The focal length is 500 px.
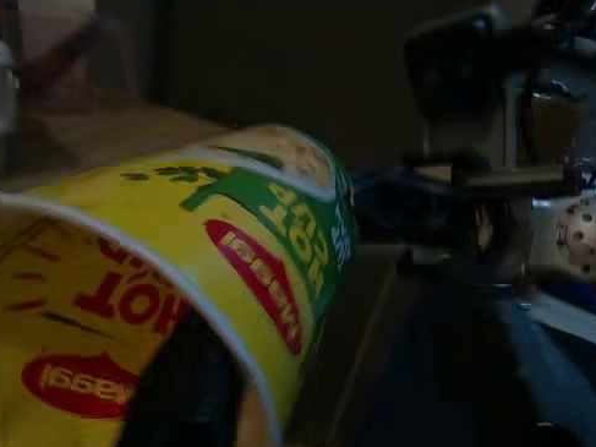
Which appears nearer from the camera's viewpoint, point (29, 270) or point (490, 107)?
point (29, 270)

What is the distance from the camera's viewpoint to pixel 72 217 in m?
0.077

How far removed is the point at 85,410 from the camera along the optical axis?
0.390 ft

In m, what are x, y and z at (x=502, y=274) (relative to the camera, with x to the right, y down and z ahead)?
(0.106, 0.027, 0.252)

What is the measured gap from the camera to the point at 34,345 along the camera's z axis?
0.385 feet

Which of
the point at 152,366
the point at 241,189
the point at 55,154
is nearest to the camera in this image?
the point at 152,366

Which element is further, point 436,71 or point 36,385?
point 436,71

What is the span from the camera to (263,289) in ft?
0.277

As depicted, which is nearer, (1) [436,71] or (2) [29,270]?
(2) [29,270]

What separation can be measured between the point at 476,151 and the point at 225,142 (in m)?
0.169

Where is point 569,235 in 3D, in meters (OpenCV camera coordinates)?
(0.160, 0.007, 0.285)

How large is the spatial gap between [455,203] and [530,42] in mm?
93

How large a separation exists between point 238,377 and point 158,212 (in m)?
0.030

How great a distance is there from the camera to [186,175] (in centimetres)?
10.0

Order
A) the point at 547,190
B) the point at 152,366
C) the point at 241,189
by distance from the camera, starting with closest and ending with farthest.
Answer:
the point at 152,366 → the point at 241,189 → the point at 547,190

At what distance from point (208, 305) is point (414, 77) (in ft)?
0.739

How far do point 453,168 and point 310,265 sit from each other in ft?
0.460

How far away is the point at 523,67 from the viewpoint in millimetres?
240

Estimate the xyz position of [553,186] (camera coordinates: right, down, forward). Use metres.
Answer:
(0.106, -0.015, 0.201)

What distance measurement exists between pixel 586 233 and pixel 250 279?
266mm

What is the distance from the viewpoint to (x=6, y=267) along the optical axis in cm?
10.9

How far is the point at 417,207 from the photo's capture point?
20.9cm

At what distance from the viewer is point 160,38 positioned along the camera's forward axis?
2.901 feet
